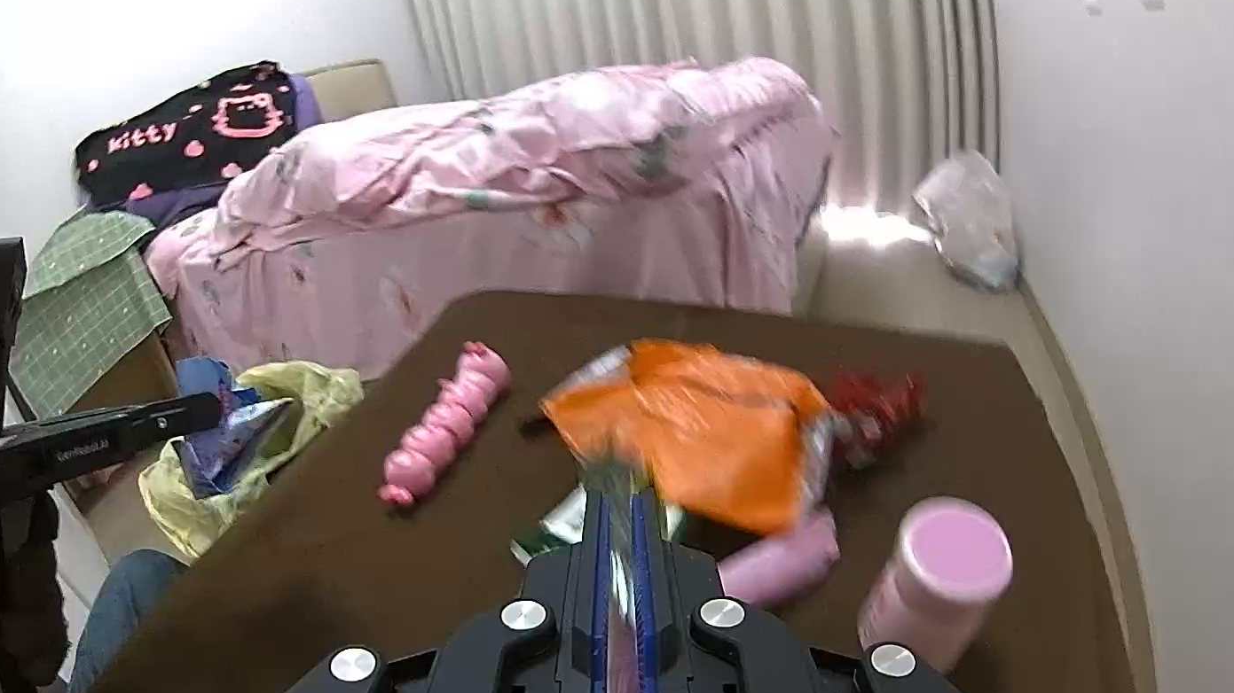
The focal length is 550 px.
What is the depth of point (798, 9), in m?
1.767
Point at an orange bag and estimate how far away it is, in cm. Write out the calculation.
Pixel: (731, 438)
Edges: (569, 383), (826, 469)
Span in the image = sqrt((826 - 569)**2 + (469 - 383)**2) = 271 px
Physical span ~ 15.1 cm
Distance from the camera = focal length * physical span / span in the image = 550 * 15.1 / 271 = 30.6 cm
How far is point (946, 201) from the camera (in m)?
1.515
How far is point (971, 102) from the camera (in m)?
1.627
